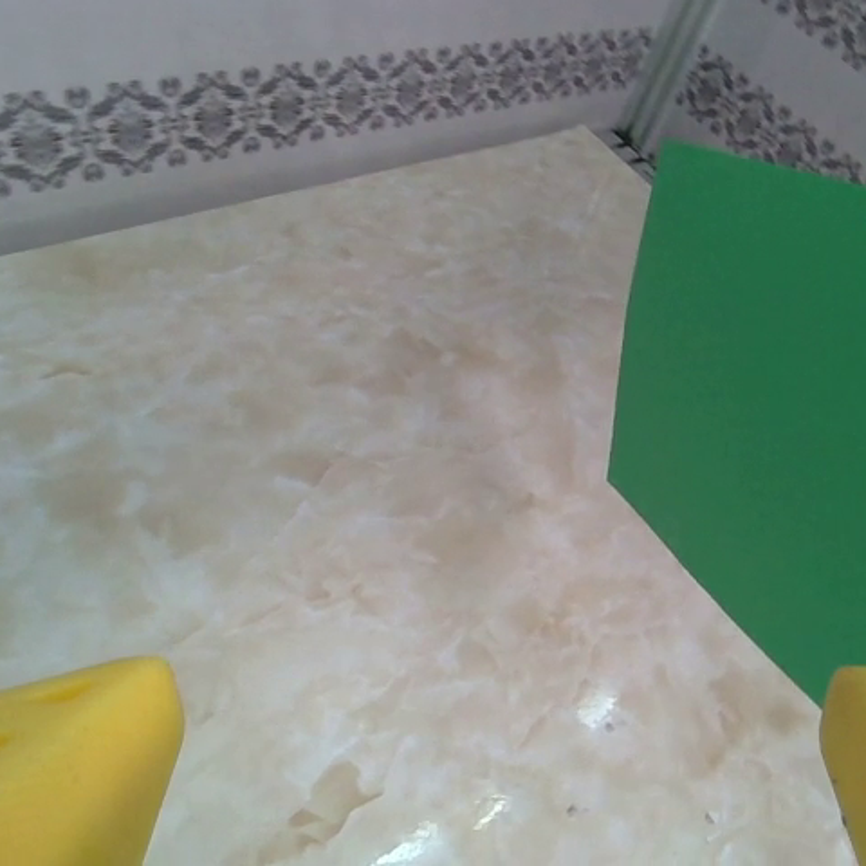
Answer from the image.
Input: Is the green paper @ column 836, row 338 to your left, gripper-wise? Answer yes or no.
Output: No.
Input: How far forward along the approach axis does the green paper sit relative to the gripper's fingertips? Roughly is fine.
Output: About 16cm.
